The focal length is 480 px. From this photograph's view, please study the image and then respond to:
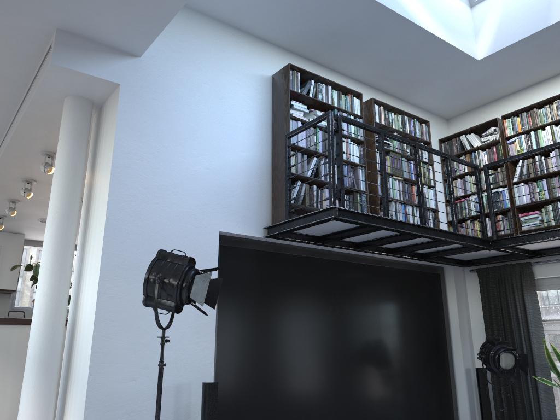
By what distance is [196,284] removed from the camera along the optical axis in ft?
9.93

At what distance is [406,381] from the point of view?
5.30 metres

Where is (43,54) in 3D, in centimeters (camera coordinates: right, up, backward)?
(-200, 115, -410)

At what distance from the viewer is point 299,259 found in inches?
189

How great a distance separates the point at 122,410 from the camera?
3.38m

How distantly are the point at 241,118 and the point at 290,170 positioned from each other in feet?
2.42

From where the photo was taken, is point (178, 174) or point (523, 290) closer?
point (178, 174)

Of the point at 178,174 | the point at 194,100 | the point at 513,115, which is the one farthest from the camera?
the point at 513,115

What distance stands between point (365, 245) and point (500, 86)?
2796 millimetres

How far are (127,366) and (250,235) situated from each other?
1499mm

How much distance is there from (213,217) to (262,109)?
130cm

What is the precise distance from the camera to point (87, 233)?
13.0ft

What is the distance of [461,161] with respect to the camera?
510 cm

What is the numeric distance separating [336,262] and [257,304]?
3.61 ft

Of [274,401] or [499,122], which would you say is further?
[499,122]

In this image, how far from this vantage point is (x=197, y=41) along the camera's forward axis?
14.9 feet

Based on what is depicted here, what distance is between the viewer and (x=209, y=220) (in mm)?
4168

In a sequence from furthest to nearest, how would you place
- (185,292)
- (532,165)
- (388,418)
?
(532,165)
(388,418)
(185,292)

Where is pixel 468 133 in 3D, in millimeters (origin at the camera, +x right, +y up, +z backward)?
(2500, 752, -6411)

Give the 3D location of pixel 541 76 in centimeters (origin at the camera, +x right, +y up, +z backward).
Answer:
(312, 136, -578)

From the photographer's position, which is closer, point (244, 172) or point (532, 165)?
point (244, 172)

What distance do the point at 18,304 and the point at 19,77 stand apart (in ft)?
22.1

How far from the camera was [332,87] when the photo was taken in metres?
5.24
